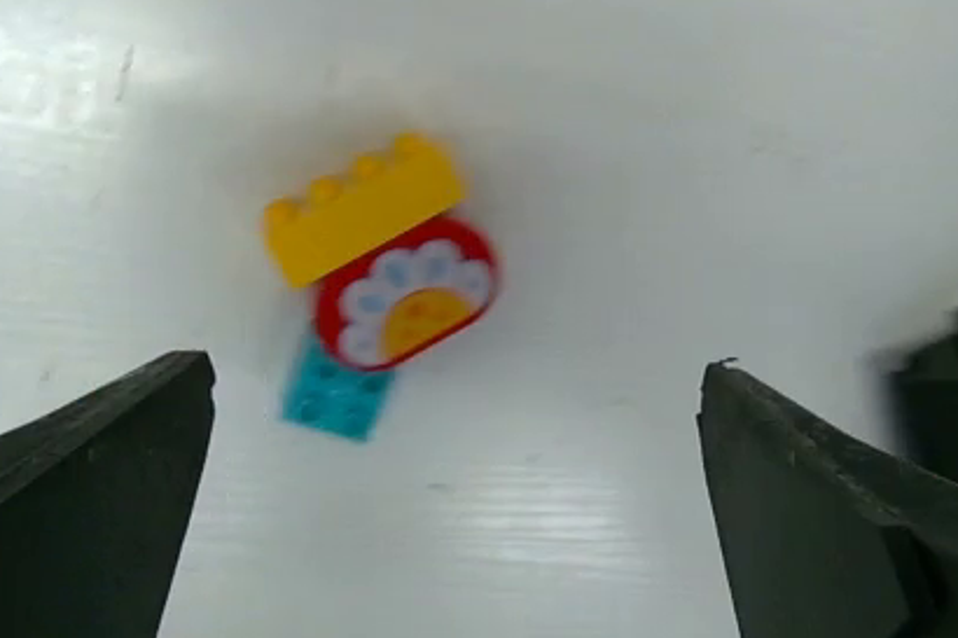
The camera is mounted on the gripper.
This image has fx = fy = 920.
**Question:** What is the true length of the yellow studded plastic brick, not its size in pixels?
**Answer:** 6.2 cm.

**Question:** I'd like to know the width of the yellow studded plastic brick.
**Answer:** I'd say 2.6 cm.

